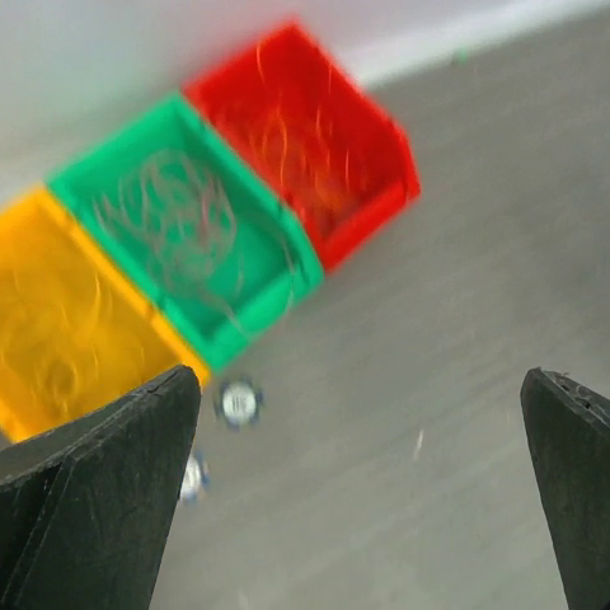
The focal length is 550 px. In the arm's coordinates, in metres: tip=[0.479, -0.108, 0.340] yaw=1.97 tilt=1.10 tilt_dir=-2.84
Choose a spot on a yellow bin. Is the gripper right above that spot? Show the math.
Yellow bin: at (51, 337)
Spot straight below the gripper: (296, 412)
Offset right in the picture ≈ -0.197 m
Offset up in the picture ≈ 0.057 m
Picture right, in the arm's axes = (cos(yaw), sin(yaw)) = (cos(1.97), sin(1.97)) = (-0.389, 0.921)
Picture up, in the arm's axes = (-sin(yaw), cos(yaw)) = (-0.921, -0.389)
Move = offset right × picture right + offset up × picture up = -0.197 × (-0.389, 0.921) + 0.057 × (-0.921, -0.389) = (0.024, -0.204) m
Target = tip + move = (0.479, -0.108) + (0.024, -0.204) = (0.503, -0.312) m
Length of the move = √(0.024² + (-0.204)²) = 0.205 m
Lined up (within 0.02 m)? 0.205 ≥ 0.02, so no
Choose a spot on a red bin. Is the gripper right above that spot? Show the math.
Red bin: at (317, 139)
Spot straight below the gripper: (296, 412)
Offset right in the picture ≈ 0.010 m
Offset up in the picture ≈ 0.252 m
Picture right, in the arm's axes = (cos(yaw), sin(yaw)) = (cos(1.97), sin(1.97)) = (-0.389, 0.921)
Picture up, in the arm's axes = (-sin(yaw), cos(yaw)) = (-0.921, -0.389)
Move = offset right × picture right + offset up × picture up = 0.010 × (-0.389, 0.921) + 0.252 × (-0.921, -0.389) = (-0.236, -0.089) m
Target = tip + move = (0.479, -0.108) + (-0.236, -0.089) = (0.243, -0.197) m
Length of the move = √((-0.236)² + (-0.089)²) = 0.252 m
Lined up (within 0.02 m)? 0.252 ≥ 0.02, so no
